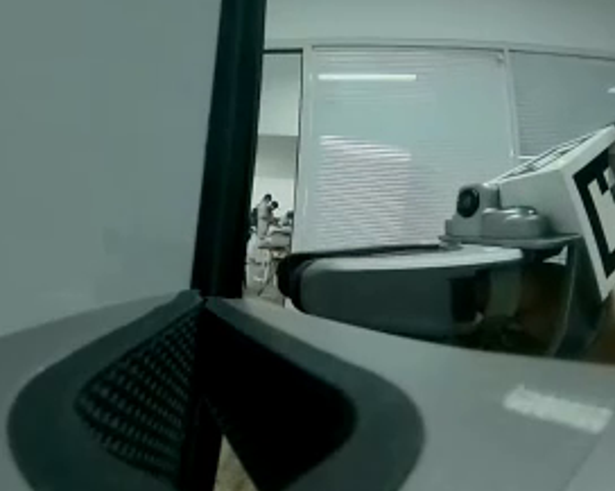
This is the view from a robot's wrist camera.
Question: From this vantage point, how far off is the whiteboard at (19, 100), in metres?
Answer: Around 0.13 meters

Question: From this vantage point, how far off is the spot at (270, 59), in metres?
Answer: Around 2.13 meters

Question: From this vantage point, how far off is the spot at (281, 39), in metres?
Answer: Around 2.03 meters

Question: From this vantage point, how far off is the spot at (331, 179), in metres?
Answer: Around 2.16 meters

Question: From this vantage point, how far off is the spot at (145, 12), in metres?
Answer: Around 0.13 meters

